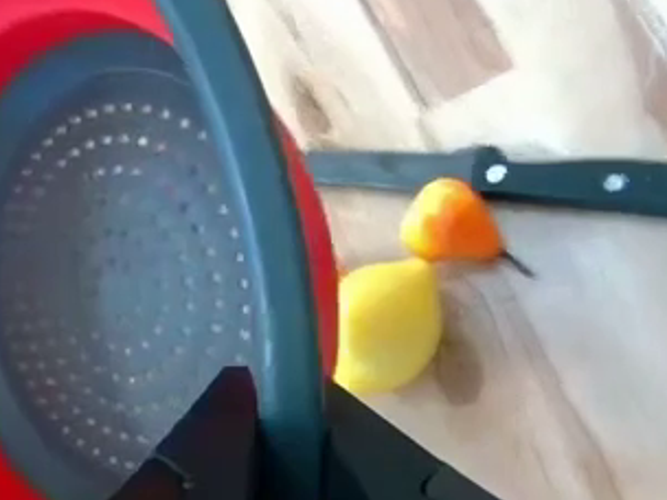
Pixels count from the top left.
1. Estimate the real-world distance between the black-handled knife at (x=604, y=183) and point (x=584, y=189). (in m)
0.006 m
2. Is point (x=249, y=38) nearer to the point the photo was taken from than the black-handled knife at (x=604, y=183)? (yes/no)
no
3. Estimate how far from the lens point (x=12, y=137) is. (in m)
0.180 m
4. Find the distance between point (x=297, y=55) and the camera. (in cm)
34.0 cm
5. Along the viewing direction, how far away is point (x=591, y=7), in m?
0.297 m
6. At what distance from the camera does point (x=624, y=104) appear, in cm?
28.2 cm
